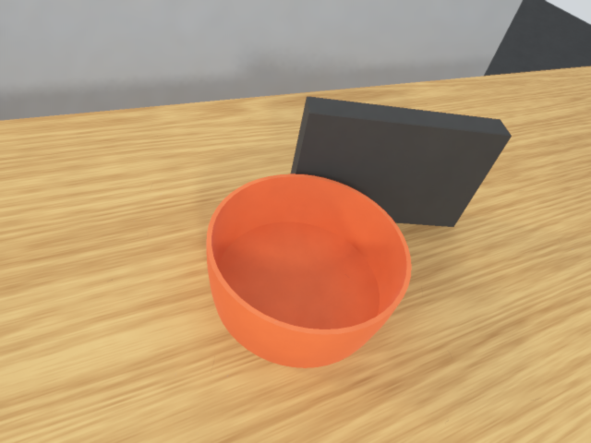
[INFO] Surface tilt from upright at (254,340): 7 deg
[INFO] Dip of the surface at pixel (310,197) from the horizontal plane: 86 deg
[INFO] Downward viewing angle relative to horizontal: 45 deg
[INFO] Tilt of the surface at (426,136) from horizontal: 90 deg
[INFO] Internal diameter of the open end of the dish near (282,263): 0.124 meters
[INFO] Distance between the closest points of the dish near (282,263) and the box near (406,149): 0.008 meters
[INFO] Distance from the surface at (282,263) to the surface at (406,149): 0.123 meters
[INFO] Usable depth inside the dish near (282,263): 0.044 meters
